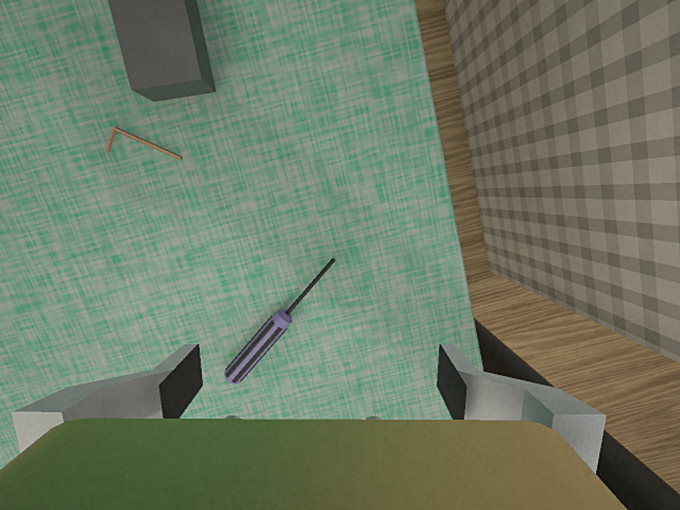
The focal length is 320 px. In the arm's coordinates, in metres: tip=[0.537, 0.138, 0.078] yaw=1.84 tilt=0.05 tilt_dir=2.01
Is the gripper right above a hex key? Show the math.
Hex key: pixel (139, 140)
Where the gripper would land: (324, 276)
Offset right in the image ~ -0.135 m
Offset up in the image ~ 0.106 m
Image right, in the arm's axes = (cos(yaw), sin(yaw)) = (cos(1.84), sin(1.84)) = (-0.266, 0.964)
Image up, in the arm's axes = (-sin(yaw), cos(yaw)) = (-0.964, -0.266)
Move = offset right * image right + offset up * image up = -0.135 * (-0.266, 0.964) + 0.106 * (-0.964, -0.266) = (-0.066, -0.158) m
Target = tip + move = (0.537, 0.138) + (-0.066, -0.158) = (0.471, -0.020) m
Length of the move = sqrt((-0.066)**2 + (-0.158)**2) = 0.171 m
Lined up (within 0.02 m)? 0.171 >= 0.02, so no
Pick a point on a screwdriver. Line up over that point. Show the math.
Screwdriver: pixel (266, 338)
Where the gripper would land: (324, 276)
Offset right in the image ~ -0.046 m
Offset up in the image ~ -0.046 m
Image right, in the arm's axes = (cos(yaw), sin(yaw)) = (cos(1.84), sin(1.84)) = (-0.266, 0.964)
Image up, in the arm's axes = (-sin(yaw), cos(yaw)) = (-0.964, -0.266)
Move = offset right * image right + offset up * image up = -0.046 * (-0.266, 0.964) + (-0.046) * (-0.964, -0.266) = (0.057, -0.032) m
Target = tip + move = (0.537, 0.138) + (0.057, -0.032) = (0.594, 0.106) m
Length of the move = sqrt(0.057**2 + (-0.032)**2) = 0.065 m
Lined up before the move (within 0.02 m)? 0.065 >= 0.02, so no
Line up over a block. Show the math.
Block: pixel (163, 48)
Where the gripper would land: (324, 276)
Offset right in the image ~ -0.100 m
Offset up in the image ~ 0.157 m
Image right, in the arm's axes = (cos(yaw), sin(yaw)) = (cos(1.84), sin(1.84)) = (-0.266, 0.964)
Image up, in the arm's axes = (-sin(yaw), cos(yaw)) = (-0.964, -0.266)
Move = offset right * image right + offset up * image up = -0.100 * (-0.266, 0.964) + 0.157 * (-0.964, -0.266) = (-0.125, -0.138) m
Target = tip + move = (0.537, 0.138) + (-0.125, -0.138) = (0.412, 0.000) m
Length of the move = sqrt((-0.125)**2 + (-0.138)**2) = 0.186 m
Lined up before the move (within 0.02 m)? 0.186 >= 0.02, so no
